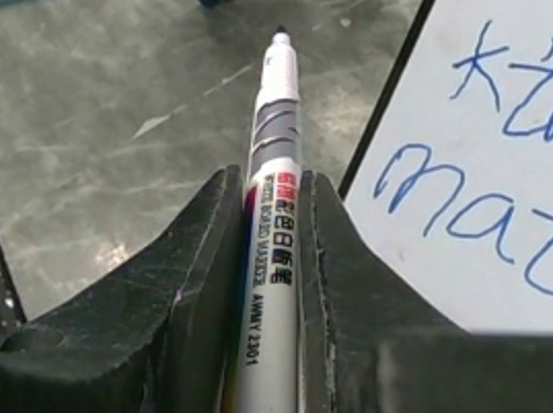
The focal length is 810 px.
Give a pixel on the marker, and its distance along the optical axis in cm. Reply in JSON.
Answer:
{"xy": [272, 144], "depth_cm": 15.6}

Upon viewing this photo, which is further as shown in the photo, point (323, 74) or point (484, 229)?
point (323, 74)

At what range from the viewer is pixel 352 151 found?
0.474 m

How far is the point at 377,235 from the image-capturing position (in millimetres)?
412

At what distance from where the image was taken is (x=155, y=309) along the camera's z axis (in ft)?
0.291

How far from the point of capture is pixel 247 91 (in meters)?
0.506

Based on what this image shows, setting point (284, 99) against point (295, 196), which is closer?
point (295, 196)

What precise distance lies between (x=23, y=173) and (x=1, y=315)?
9.1 cm

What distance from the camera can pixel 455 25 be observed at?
366 millimetres

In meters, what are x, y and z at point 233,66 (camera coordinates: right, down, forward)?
(-0.028, -0.090, 0.515)

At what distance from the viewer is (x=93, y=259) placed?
0.487 m

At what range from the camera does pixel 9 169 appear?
0.526 metres

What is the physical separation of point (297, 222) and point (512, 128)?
0.842 ft

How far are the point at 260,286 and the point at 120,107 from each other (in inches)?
16.55

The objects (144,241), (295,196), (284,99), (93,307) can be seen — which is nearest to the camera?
(93,307)

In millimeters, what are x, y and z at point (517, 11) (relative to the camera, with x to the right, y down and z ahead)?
(106, -86, 347)

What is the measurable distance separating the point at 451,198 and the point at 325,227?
278 millimetres

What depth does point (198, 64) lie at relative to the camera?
52.2 centimetres
